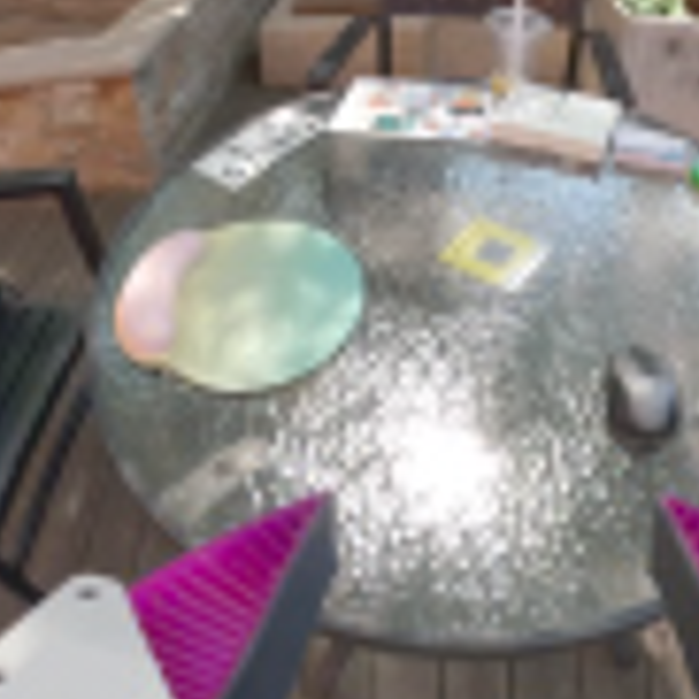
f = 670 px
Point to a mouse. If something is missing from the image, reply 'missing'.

x=641, y=380

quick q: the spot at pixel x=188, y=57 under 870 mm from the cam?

No

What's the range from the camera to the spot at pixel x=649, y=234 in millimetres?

Approx. 672 mm

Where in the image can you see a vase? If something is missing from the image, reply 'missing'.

missing

